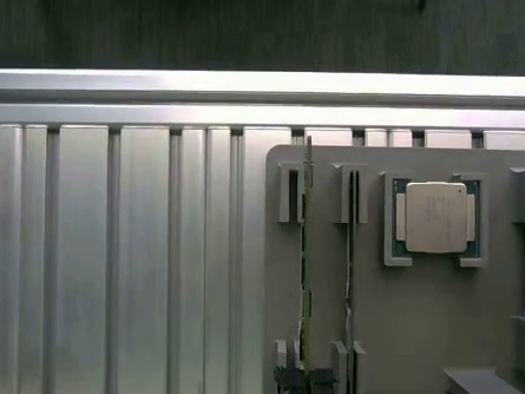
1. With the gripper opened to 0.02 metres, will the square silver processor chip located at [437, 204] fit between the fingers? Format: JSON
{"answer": false}
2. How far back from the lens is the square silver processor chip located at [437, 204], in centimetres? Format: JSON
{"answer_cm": 28.4}
